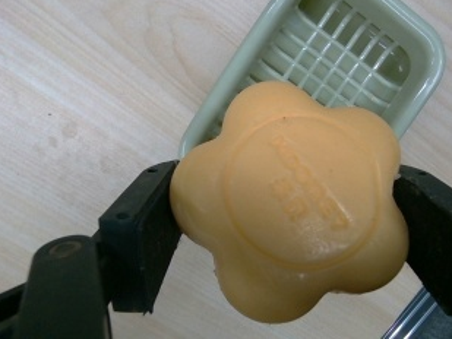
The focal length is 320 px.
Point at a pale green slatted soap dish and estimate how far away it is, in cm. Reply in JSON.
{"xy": [340, 41], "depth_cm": 16.5}
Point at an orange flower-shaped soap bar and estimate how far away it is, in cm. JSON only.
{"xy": [283, 203], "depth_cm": 7.1}
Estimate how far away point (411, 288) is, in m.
0.203
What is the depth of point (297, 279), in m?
0.071
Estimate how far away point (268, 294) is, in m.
0.073
